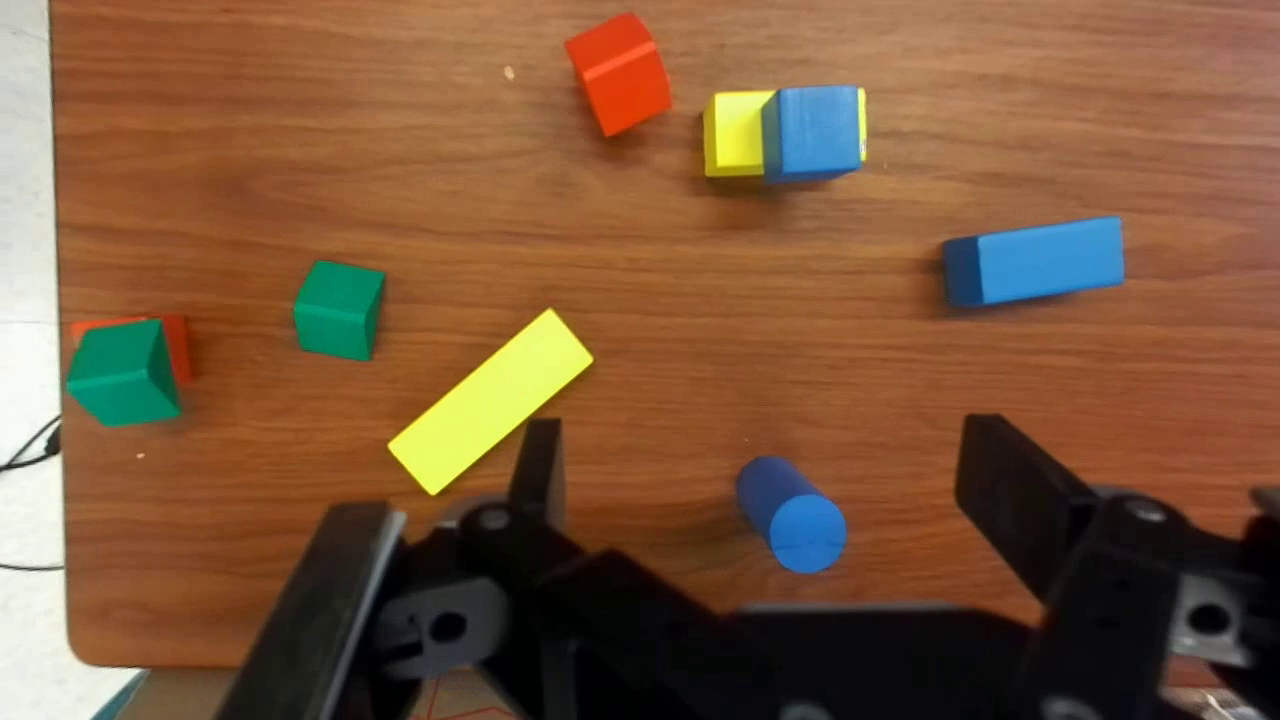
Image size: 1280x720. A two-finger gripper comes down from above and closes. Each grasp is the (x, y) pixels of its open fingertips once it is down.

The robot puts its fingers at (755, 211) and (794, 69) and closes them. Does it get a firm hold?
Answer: Yes

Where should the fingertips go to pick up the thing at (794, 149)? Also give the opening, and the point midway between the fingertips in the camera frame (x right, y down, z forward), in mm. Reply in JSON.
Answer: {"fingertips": [[764, 212], [784, 66]], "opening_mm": 58, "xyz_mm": [54, -90, 297]}

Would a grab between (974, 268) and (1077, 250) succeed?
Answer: No

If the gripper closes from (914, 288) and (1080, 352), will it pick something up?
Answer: No

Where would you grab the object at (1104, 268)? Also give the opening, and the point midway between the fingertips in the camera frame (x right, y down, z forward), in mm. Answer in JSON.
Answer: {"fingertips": [[1012, 204], [1023, 318]], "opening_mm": 51, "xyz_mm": [168, -45, 328]}

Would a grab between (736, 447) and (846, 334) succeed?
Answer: No

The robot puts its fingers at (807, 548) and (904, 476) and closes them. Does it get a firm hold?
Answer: No

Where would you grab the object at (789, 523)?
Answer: [[737, 544], [832, 469]]

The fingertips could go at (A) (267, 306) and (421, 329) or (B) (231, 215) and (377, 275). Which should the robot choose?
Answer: A

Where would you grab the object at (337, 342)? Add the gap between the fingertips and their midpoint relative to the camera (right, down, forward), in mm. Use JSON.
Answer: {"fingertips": [[283, 299], [405, 325]], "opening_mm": 53, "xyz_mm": [-129, -22, 319]}

